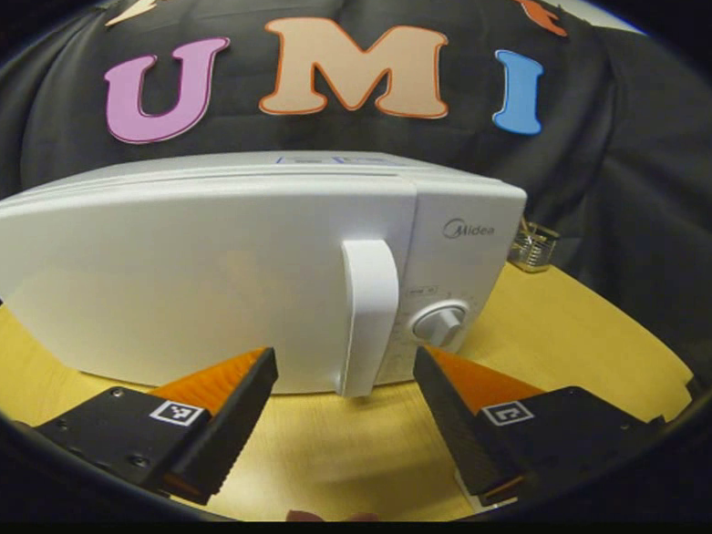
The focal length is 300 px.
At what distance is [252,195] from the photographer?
4.99 inches

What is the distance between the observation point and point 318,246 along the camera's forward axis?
0.489ft

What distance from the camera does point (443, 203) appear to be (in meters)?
0.15

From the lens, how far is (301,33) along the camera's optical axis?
0.34 meters

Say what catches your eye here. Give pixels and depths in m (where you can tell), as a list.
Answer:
- microwave (198, 271): 0.144 m
- small glass (533, 245)
- dial (439, 323): 0.191 m
- table (581, 325): 0.351 m
- handle (369, 316)

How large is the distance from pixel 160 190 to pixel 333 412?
0.785 ft

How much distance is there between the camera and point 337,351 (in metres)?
0.20

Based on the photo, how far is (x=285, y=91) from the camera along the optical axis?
0.40m

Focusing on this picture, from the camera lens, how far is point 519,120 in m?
0.50

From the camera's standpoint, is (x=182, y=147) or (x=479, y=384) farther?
(x=182, y=147)

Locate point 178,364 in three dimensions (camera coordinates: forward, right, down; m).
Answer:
(0.186, -0.138, 0.089)

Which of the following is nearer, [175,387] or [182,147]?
[175,387]

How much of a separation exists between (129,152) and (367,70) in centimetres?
49.5

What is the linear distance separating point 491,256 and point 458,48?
549mm

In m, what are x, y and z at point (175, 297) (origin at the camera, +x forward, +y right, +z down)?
(0.151, -0.108, 0.023)

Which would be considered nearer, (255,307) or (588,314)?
(255,307)

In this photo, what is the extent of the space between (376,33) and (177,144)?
0.44 m

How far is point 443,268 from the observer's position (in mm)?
175
